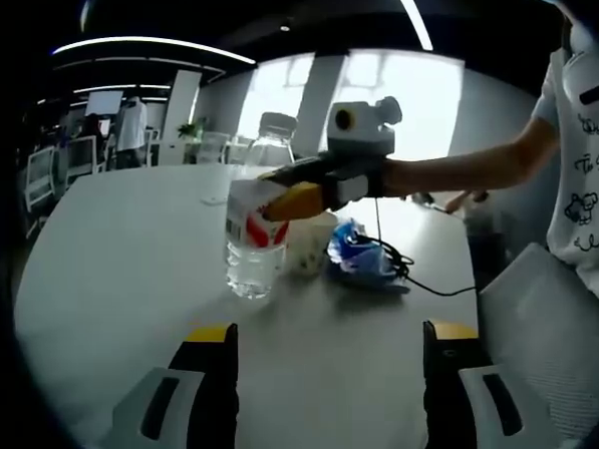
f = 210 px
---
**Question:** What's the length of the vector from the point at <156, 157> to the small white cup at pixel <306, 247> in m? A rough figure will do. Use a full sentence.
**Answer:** Taking depth into account, the point at <156, 157> and the small white cup at pixel <306, 247> are 3.1m apart.

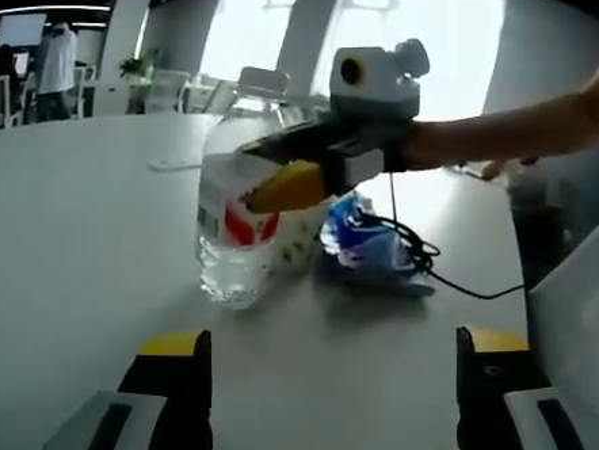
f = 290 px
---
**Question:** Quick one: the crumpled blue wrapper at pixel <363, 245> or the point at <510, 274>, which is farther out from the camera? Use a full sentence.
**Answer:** For the point at <510, 274> versus the crumpled blue wrapper at pixel <363, 245>, the deeper object is the point at <510, 274>.

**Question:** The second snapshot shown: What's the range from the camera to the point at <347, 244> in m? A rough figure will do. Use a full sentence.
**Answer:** As far as I can tell, the point at <347, 244> is 0.3m from the camera.

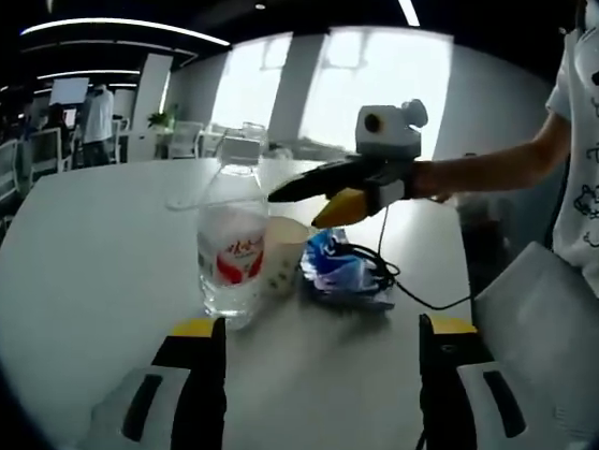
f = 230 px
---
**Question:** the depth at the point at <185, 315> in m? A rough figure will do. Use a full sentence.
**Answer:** Measured from the camera, the point at <185, 315> is 0.2m away.

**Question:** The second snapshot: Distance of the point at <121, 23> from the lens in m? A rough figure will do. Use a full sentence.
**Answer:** The distance from the camera to the point at <121, 23> is 3.4m.

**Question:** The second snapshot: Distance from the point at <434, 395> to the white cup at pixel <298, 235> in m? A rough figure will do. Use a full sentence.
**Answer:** The actual distance between the white cup at pixel <298, 235> and the point at <434, 395> is close to 0.2m.

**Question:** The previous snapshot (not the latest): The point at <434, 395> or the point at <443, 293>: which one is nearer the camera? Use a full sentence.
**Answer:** Measured from the camera, the closer of the point at <434, 395> and the point at <443, 293> is the point at <434, 395>.

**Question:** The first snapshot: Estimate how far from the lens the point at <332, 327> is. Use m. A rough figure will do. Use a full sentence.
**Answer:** From the lens, the point at <332, 327> is about 0.2m away.

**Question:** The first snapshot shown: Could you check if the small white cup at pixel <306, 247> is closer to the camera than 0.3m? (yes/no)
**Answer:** Yes.

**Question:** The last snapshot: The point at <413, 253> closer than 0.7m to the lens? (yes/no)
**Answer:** Yes.

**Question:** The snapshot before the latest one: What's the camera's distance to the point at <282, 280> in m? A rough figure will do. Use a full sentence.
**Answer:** Relative to the camera, the point at <282, 280> sits at a depth of 0.3m.

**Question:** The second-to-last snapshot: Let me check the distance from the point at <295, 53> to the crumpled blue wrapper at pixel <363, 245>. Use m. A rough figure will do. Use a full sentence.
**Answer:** The distance separating the point at <295, 53> and the crumpled blue wrapper at pixel <363, 245> is roughly 3.1m.

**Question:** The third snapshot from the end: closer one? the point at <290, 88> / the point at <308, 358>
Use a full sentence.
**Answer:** Of the point at <308, 358> and the point at <290, 88>, the one nearer the lens is the point at <308, 358>.

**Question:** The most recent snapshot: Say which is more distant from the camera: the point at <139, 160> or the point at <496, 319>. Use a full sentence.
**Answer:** Of the point at <139, 160> and the point at <496, 319>, the one with the larger depth is the point at <139, 160>.

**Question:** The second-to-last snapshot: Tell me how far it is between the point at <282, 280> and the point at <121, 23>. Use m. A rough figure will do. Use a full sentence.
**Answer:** The point at <282, 280> and the point at <121, 23> sit about 5.8m from each other.

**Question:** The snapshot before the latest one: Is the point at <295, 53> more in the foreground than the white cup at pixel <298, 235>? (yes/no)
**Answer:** No.

